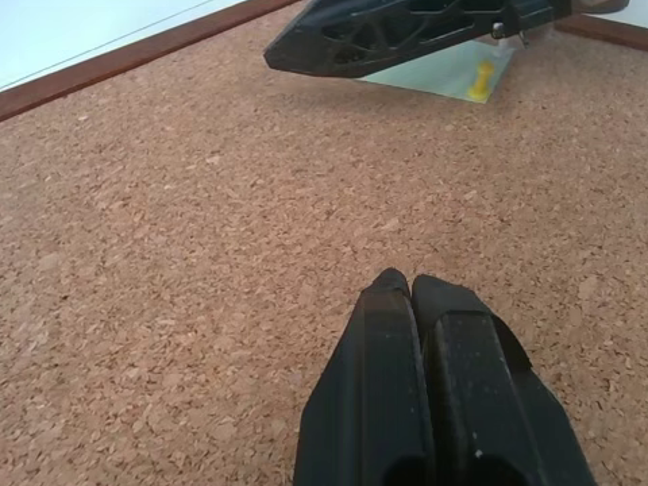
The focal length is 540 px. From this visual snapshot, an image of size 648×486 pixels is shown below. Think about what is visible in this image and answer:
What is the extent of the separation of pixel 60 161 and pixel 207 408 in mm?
106

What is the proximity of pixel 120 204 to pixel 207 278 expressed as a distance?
0.04 meters

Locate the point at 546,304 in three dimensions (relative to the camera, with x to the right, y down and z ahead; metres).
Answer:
(0.049, 0.014, 0.113)

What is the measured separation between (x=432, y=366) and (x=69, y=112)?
0.17 m

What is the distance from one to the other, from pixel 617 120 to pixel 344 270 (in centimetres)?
11.0

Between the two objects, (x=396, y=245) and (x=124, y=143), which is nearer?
(x=396, y=245)

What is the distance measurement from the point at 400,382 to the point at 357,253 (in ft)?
0.22

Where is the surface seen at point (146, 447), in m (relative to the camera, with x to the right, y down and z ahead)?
(-0.032, 0.037, 0.097)

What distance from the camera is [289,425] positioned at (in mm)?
97

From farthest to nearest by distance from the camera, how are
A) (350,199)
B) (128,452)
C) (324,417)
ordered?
(350,199), (128,452), (324,417)

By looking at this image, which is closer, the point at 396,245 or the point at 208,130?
the point at 396,245

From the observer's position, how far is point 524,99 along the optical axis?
0.588ft

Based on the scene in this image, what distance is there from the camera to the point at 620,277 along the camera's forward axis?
0.12 m

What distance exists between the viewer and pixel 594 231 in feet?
0.42

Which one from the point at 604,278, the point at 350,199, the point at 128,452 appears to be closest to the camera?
the point at 128,452

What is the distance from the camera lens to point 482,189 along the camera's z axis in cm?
14.4

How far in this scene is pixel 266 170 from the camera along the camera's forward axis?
15.7cm

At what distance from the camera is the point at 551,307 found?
4.43 inches

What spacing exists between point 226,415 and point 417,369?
4.8 cm

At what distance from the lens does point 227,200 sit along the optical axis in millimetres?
148

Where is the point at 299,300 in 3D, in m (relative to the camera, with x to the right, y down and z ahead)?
(-0.005, 0.013, 0.120)

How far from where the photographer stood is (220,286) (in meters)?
0.12

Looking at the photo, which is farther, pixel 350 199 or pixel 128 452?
pixel 350 199
